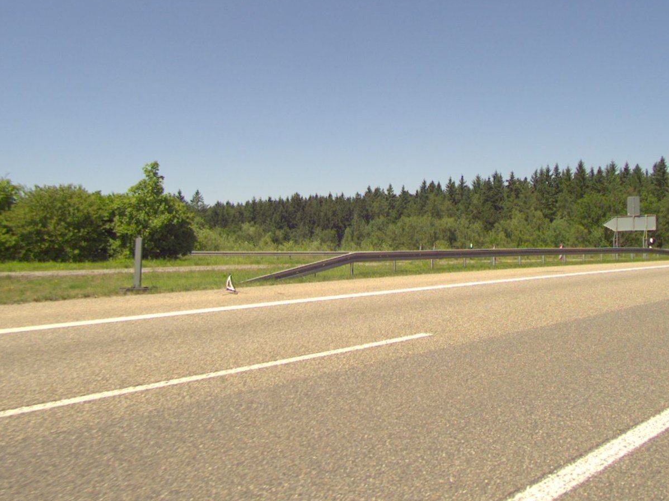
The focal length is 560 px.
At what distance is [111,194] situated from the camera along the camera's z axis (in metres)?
28.1

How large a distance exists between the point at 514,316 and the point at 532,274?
9381mm

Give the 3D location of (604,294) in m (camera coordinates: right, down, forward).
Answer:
(6.08, 0.94, 12.68)

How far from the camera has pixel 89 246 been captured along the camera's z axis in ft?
86.1

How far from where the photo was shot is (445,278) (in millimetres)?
16357

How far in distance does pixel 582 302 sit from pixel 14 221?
935 inches

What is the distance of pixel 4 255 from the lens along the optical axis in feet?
84.2

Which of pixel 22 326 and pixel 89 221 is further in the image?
pixel 89 221

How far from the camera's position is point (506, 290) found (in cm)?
1329

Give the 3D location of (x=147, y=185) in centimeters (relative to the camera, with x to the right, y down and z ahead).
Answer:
(-895, -298, 2628)

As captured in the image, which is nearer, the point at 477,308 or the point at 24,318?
the point at 24,318

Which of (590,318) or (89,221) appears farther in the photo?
(89,221)

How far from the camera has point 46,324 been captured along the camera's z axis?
834cm

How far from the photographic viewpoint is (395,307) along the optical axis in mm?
10379

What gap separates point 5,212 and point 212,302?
62.7 feet

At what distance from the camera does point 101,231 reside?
87.1 feet

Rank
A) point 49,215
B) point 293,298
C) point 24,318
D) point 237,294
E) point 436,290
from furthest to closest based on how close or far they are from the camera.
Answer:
point 49,215, point 436,290, point 237,294, point 293,298, point 24,318

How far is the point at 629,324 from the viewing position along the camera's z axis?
877 centimetres

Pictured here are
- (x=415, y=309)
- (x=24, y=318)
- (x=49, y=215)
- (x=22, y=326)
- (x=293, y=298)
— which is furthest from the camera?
(x=49, y=215)

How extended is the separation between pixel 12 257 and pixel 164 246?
699 cm

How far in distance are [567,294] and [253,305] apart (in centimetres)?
701

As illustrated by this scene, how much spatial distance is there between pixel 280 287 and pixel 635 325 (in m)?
7.87

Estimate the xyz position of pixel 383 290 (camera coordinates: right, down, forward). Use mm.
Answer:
(1145, 902, 13170)
